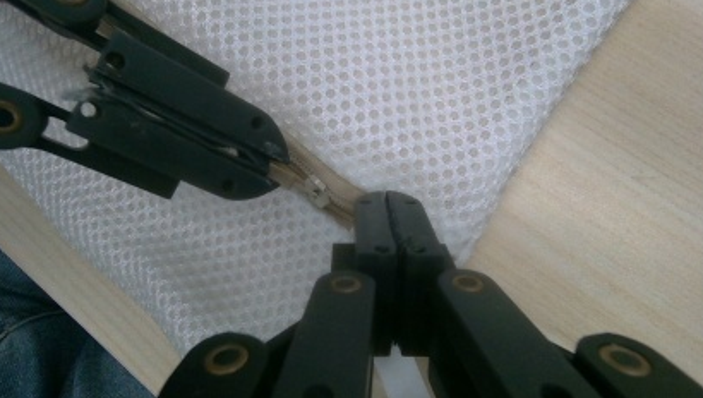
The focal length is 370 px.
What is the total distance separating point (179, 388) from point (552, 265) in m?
0.103

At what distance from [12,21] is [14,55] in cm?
1.2

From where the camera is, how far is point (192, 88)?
0.083 m

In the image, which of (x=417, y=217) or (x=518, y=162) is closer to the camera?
(x=417, y=217)

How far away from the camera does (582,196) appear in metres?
0.108

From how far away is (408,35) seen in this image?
116 millimetres

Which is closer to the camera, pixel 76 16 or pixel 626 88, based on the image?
pixel 76 16

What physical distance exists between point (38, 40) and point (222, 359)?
0.483 feet

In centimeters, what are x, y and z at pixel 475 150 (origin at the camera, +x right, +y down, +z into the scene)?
(3.6, -1.4, 10.8)

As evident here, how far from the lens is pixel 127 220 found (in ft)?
0.395

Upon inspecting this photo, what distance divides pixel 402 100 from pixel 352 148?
2.1cm

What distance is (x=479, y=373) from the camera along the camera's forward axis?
4.6 cm

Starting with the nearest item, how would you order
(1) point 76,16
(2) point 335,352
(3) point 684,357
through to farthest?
(2) point 335,352, (1) point 76,16, (3) point 684,357

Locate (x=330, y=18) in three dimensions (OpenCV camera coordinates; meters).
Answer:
(-0.007, -0.058, 0.120)

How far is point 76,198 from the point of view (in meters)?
0.125

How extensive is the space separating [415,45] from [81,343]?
24.3 centimetres

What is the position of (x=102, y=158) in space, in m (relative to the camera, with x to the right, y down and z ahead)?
(-0.052, -0.008, 0.077)

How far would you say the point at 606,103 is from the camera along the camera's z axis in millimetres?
109

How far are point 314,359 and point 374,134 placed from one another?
0.080 meters

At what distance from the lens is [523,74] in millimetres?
108

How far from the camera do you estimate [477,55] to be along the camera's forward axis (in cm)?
11.2

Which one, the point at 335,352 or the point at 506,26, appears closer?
the point at 335,352

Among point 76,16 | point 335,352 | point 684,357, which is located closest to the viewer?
point 335,352
